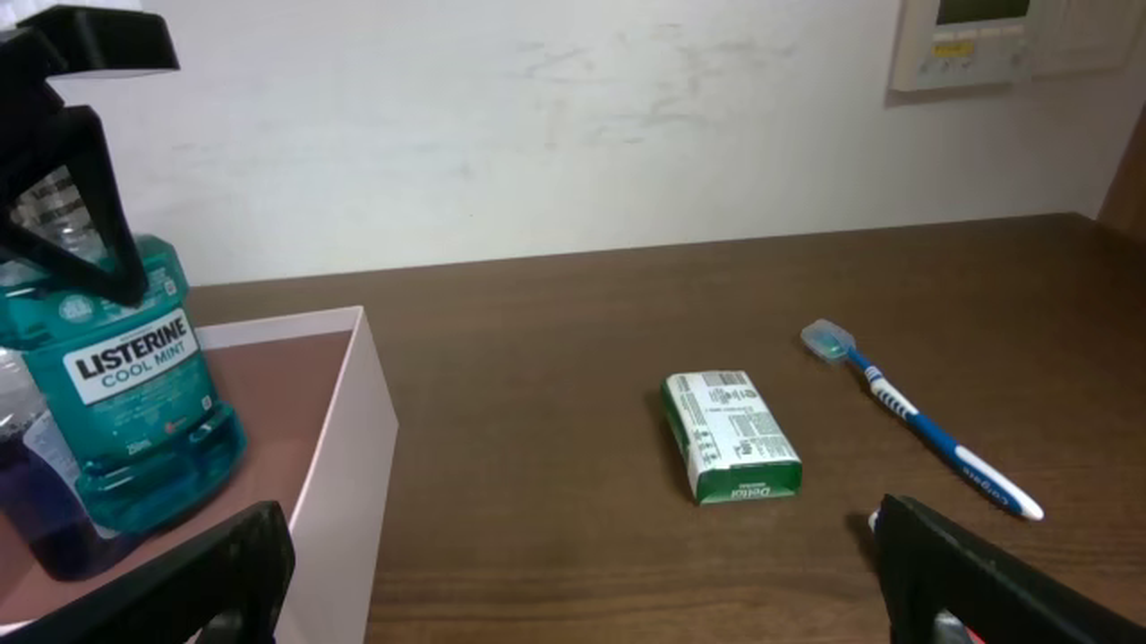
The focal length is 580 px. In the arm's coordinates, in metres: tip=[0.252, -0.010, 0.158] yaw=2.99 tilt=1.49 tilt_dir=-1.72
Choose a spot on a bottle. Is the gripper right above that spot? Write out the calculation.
Bottle: at (77, 548)
Where the gripper would land: below the image
Gap right in the image ≈ -0.260 m
Gap up in the image ≈ 0.129 m
Image right, in the arm's axes = (cos(yaw), sin(yaw)) = (cos(2.99), sin(2.99)) = (-0.989, 0.151)
Image up, in the arm's axes = (-sin(yaw), cos(yaw)) = (-0.151, -0.989)
Move = gap right × image right + gap up × image up = -0.260 × (-0.989, 0.151) + 0.129 × (-0.151, -0.989) = (0.238, -0.167) m
Goal = tip + move = (0.252, -0.010) + (0.238, -0.167) = (0.490, -0.177) m
Distance to move = √(0.238² + (-0.167)²) = 0.291 m
Lined up (within 0.02 m)? 0.291 ≥ 0.02, so no
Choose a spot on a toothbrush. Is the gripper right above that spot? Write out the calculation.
Toothbrush: at (829, 340)
Where the gripper would land: below the image
Gap right in the image ≈ 0.175 m
Gap up in the image ≈ 0.295 m
Image right, in the arm's axes = (cos(yaw), sin(yaw)) = (cos(2.99), sin(2.99)) = (-0.989, 0.151)
Image up, in the arm's axes = (-sin(yaw), cos(yaw)) = (-0.151, -0.989)
Move = gap right × image right + gap up × image up = 0.175 × (-0.989, 0.151) + 0.295 × (-0.151, -0.989) = (-0.218, -0.265) m
Goal = tip + move = (0.252, -0.010) + (-0.218, -0.265) = (0.034, -0.275) m
Distance to move = √((-0.218)² + (-0.265)²) = 0.343 m
Lined up (within 0.02 m)? 0.343 ≥ 0.02, so no
